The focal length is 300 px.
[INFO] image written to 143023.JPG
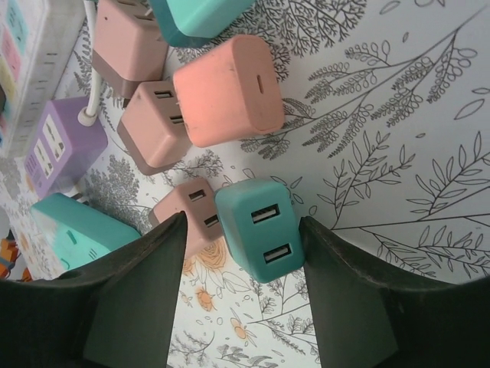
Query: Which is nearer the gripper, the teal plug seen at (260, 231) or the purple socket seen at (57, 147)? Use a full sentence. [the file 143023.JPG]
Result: Of the purple socket seen at (57, 147) and the teal plug seen at (260, 231), the one the claw is nearest to is the teal plug.
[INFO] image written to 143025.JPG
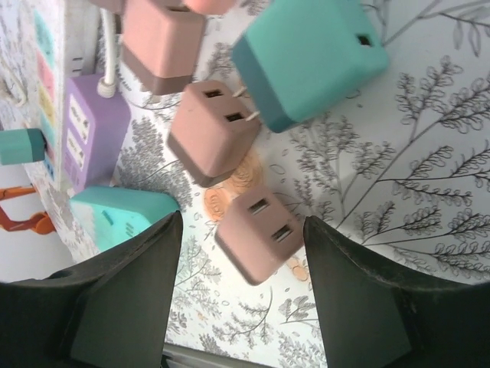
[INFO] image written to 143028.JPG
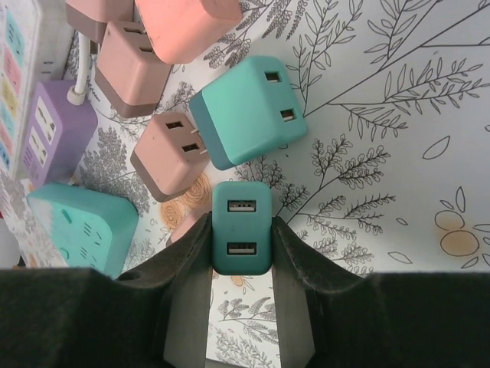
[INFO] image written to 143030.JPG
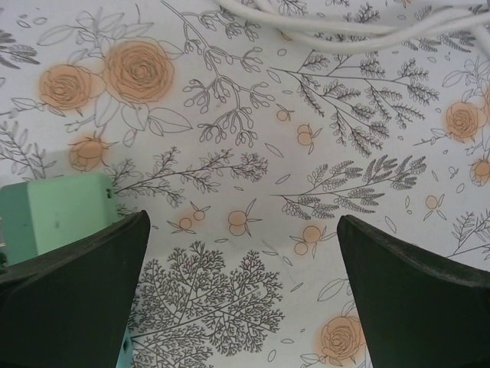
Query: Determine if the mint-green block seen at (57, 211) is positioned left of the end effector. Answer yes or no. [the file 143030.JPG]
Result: Yes.
